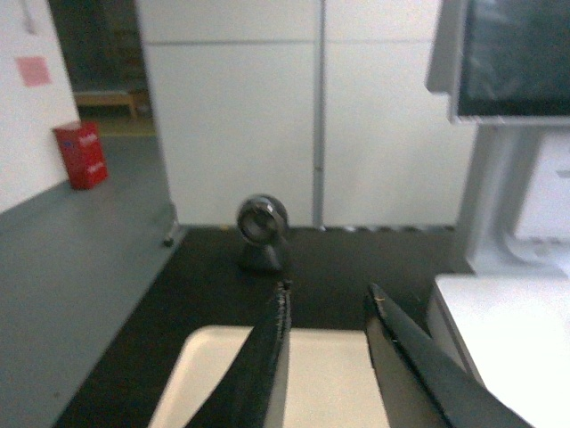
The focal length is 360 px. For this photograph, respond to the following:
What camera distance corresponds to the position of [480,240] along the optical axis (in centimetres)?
53.1

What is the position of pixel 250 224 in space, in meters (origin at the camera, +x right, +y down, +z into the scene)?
(-0.072, 0.003, 0.616)

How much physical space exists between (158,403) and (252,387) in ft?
1.38

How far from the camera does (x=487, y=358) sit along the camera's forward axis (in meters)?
0.36

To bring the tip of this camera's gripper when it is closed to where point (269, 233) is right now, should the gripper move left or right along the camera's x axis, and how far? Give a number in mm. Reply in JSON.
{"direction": "left", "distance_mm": 49}

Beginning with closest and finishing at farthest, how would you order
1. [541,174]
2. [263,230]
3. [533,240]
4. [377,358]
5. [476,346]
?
[377,358]
[476,346]
[541,174]
[533,240]
[263,230]

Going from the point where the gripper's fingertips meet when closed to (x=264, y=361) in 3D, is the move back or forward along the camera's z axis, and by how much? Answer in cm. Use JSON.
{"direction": "back", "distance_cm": 2.9}

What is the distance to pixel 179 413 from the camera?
40.2cm

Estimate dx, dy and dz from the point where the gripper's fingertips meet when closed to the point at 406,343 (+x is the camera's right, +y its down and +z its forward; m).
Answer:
(0.015, 0.003, -0.026)

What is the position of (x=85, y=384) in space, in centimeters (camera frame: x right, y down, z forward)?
(-25.5, 20.0, 43.8)

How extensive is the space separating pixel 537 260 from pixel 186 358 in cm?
51.5

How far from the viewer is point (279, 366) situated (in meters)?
0.07

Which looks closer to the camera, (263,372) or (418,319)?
(263,372)

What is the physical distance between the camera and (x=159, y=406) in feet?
1.31

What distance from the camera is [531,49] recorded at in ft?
1.24

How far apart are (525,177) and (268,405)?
1.643 feet

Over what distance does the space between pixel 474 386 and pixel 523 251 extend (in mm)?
542

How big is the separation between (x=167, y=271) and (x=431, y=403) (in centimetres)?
63.4

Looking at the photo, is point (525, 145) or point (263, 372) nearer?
point (263, 372)

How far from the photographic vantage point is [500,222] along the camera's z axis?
0.51 meters

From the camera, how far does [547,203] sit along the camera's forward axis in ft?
1.50

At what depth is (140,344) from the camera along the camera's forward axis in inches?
19.49

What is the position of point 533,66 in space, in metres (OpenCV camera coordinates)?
(0.258, -0.167, 0.383)

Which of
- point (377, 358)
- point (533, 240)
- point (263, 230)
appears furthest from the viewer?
point (263, 230)

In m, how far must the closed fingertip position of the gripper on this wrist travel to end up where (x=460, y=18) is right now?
0.40

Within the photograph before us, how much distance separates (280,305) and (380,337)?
25mm

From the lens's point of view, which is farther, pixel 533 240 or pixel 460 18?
pixel 533 240
